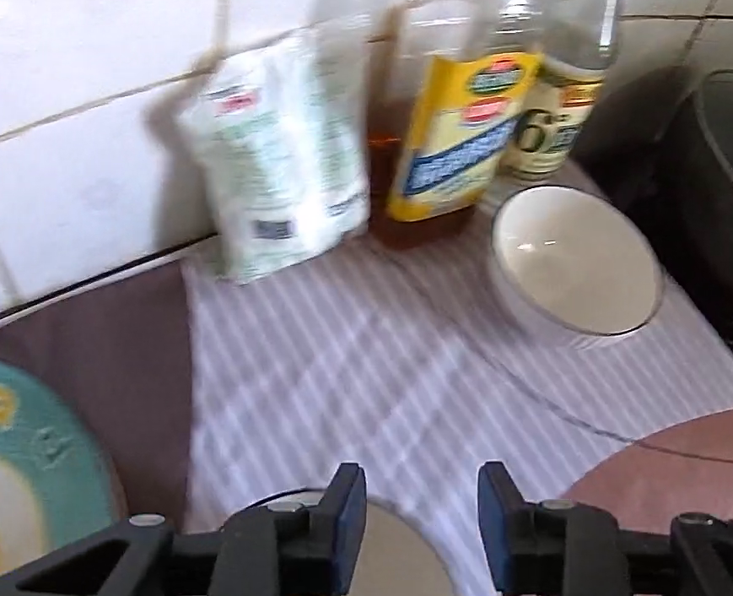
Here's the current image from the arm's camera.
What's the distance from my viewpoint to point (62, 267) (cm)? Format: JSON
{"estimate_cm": 36.8}
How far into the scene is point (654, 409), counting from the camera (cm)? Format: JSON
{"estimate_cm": 40.0}
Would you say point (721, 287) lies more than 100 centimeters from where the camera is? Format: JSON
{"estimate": false}
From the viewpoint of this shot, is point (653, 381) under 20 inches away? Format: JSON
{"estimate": true}
